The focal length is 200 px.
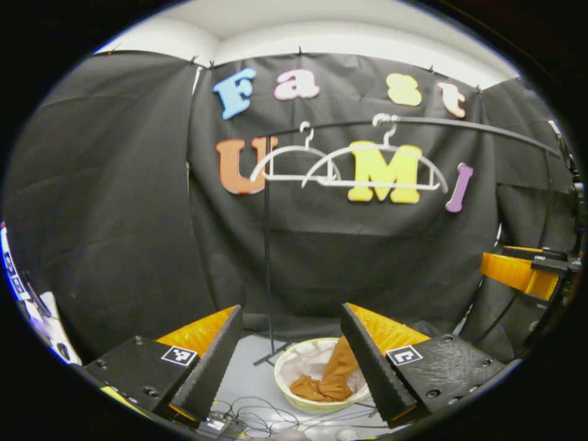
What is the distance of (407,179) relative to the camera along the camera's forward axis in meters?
0.744

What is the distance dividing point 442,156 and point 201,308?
5.102 feet

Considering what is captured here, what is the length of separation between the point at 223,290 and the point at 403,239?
40.47 inches

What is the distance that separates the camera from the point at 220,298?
1032 mm

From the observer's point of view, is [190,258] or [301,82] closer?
[301,82]

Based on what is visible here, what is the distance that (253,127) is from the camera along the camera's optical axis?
0.799 metres

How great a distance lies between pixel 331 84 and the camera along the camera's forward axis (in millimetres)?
690

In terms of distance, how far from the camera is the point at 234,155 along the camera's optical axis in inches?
32.96

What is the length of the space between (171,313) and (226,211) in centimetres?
65.8

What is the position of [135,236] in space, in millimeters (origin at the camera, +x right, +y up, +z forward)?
(-641, -67, 600)

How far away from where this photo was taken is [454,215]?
735 mm

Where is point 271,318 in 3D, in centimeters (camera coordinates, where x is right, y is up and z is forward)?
(-10.6, -51.4, 79.6)

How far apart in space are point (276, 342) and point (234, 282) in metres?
0.537

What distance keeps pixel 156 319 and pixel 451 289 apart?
1.572m

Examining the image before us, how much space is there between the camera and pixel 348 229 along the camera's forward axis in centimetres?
84.6

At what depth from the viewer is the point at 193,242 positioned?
0.896m

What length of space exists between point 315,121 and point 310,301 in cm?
102.9

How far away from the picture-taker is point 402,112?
0.665 metres

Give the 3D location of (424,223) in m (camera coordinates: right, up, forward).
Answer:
(0.613, -0.014, 0.778)

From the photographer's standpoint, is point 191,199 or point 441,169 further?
point 191,199
